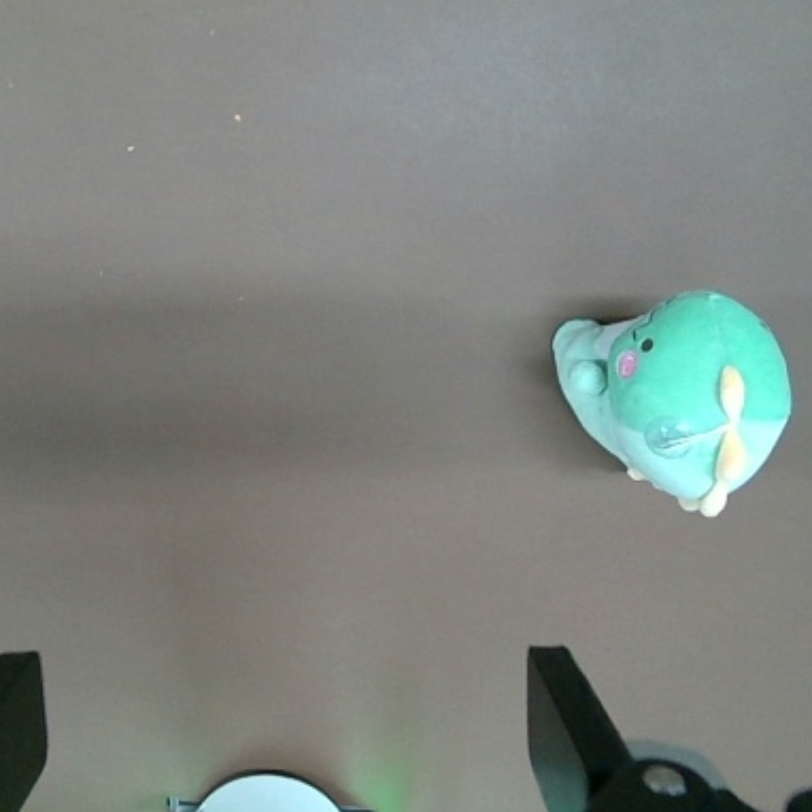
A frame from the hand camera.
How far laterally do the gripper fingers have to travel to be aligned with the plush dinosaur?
Right 20.5 cm
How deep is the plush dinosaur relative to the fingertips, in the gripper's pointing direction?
30.1 cm
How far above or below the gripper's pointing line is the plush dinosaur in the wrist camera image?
Up 1.2 cm
